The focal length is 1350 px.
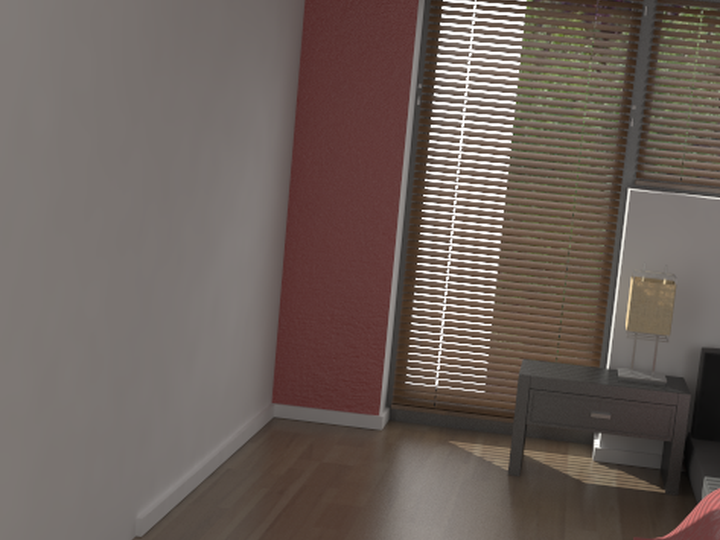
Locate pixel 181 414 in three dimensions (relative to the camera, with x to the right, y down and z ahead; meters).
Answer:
(-0.62, 0.50, 4.73)

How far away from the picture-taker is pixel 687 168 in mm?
6032

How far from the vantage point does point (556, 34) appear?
6.07m

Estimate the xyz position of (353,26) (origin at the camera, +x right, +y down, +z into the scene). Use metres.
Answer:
(-0.02, -1.06, 5.98)

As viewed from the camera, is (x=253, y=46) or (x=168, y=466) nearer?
(x=168, y=466)

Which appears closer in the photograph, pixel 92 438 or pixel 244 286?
pixel 92 438

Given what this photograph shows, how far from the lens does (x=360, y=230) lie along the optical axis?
19.9ft

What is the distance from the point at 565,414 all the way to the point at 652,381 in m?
0.40

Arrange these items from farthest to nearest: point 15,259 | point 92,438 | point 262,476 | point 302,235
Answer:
point 302,235 → point 262,476 → point 92,438 → point 15,259

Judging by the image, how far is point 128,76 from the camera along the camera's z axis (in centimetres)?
384

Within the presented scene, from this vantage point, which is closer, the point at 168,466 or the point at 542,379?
the point at 168,466

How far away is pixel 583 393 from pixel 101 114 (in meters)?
2.54

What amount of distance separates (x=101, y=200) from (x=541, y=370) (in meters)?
2.46

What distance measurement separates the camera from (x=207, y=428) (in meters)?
5.11

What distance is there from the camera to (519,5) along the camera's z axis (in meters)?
6.01

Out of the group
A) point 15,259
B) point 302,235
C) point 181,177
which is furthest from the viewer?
point 302,235

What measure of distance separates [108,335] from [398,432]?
2.43 m

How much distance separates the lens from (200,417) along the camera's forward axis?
16.3ft

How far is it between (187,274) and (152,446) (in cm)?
60

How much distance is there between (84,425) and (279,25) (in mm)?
2331

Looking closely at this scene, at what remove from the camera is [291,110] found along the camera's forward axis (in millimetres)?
5964

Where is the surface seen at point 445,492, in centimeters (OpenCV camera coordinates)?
(33, 86, 517)

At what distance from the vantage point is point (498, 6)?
6.06m
